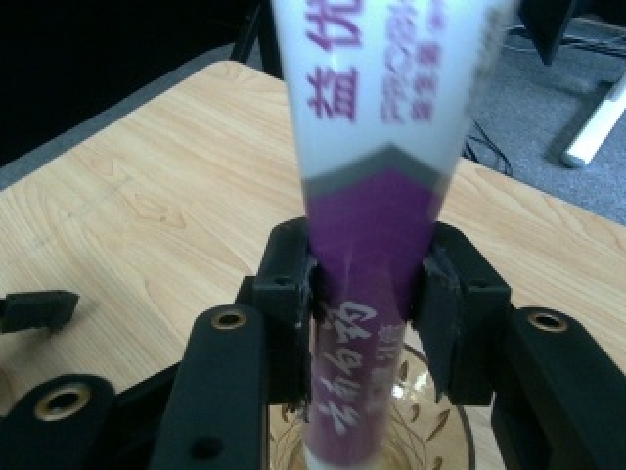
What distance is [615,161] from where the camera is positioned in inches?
46.47

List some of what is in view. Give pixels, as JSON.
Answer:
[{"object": "clear patterned glass", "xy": [425, 420]}]

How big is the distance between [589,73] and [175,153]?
159.7 centimetres

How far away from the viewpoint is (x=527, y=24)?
4.584 ft

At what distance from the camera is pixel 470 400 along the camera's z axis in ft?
0.261

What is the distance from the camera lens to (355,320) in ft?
0.293

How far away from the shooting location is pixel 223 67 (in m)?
0.478

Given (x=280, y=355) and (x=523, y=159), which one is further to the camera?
(x=523, y=159)

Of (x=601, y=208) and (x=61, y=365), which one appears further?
(x=601, y=208)

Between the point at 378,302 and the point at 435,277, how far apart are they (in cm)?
1.3

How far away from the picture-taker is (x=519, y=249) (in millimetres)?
304

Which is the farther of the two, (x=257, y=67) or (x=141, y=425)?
(x=257, y=67)

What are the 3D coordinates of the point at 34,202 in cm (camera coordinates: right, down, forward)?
(-23.7, -2.7, 36.3)

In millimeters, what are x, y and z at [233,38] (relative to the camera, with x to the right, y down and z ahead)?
(-253, -631, 1364)

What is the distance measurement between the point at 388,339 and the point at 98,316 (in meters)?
0.260

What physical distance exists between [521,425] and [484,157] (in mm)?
1272

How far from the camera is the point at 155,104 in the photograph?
439 mm

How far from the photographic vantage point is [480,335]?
7.5cm
